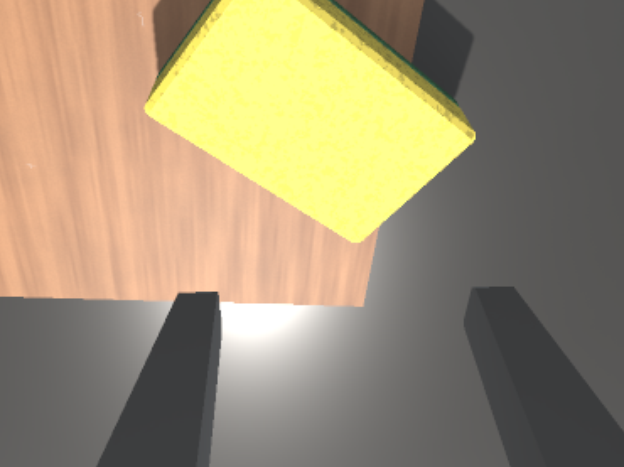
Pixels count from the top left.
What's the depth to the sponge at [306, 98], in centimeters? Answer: 15.9
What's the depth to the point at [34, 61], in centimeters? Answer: 17.2
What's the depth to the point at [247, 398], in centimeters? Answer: 29.5
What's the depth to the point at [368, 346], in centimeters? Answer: 27.4
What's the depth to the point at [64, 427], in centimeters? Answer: 30.4
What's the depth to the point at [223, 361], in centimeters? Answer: 27.6
